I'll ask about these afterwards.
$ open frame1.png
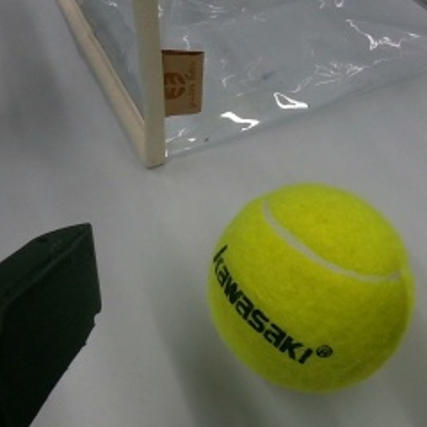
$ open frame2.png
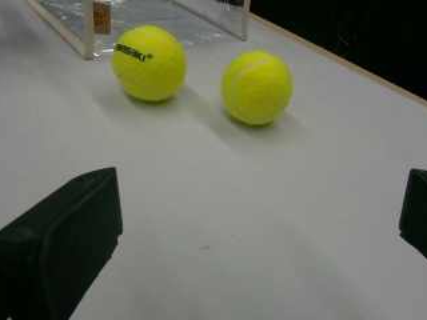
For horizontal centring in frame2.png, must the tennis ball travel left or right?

Right

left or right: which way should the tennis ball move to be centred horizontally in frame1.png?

Left

